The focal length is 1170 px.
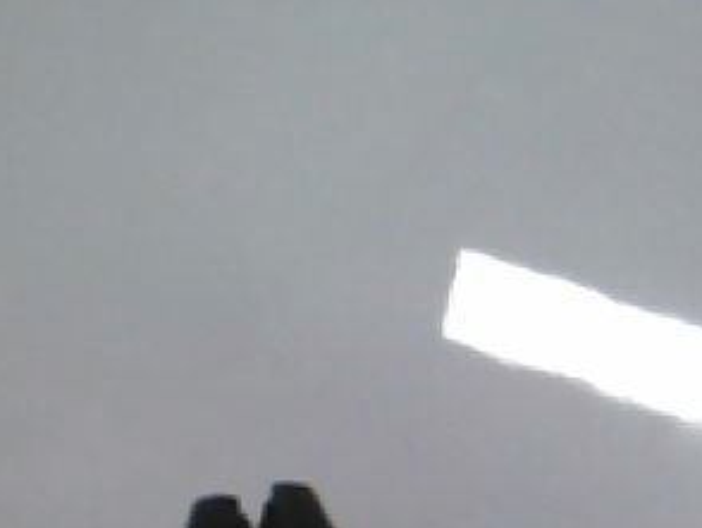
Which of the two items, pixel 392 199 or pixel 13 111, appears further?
pixel 13 111

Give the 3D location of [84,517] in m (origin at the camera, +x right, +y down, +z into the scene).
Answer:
(-0.062, 0.059, 0.270)

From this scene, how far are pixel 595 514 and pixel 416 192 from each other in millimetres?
91

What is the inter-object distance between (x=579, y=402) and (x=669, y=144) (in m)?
0.07

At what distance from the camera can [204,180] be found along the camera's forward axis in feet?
1.01

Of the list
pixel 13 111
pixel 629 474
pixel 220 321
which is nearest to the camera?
pixel 629 474

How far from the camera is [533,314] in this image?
0.925ft

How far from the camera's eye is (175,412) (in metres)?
0.28

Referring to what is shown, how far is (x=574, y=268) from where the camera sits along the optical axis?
11.26 inches

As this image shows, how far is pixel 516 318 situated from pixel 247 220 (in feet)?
0.24

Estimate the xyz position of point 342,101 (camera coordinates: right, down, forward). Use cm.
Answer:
(-0.2, -4.4, 31.5)

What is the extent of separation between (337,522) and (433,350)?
0.153ft

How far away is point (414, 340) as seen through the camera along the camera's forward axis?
0.28 meters

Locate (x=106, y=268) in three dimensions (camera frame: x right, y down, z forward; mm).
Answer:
(-63, 1, 299)

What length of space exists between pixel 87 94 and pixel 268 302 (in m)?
0.09

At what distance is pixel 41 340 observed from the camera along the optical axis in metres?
0.29

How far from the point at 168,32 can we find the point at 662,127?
0.14 m

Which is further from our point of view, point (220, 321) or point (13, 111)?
point (13, 111)

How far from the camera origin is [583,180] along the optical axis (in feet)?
0.97

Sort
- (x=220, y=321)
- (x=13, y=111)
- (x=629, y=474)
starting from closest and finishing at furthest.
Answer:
(x=629, y=474), (x=220, y=321), (x=13, y=111)

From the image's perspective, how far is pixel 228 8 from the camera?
333 millimetres

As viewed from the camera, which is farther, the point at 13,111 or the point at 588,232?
the point at 13,111

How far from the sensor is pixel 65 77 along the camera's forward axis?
0.33 meters
